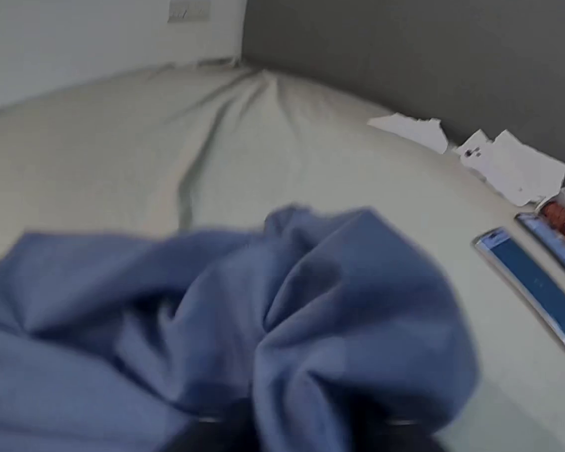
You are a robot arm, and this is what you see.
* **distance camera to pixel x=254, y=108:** 492 mm.
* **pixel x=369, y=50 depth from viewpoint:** 646 mm.
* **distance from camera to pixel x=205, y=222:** 216 mm.
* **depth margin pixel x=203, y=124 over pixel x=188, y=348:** 284 mm.
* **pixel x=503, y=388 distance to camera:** 121 mm.
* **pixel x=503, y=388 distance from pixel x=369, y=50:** 780 mm.
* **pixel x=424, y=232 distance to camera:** 244 mm.
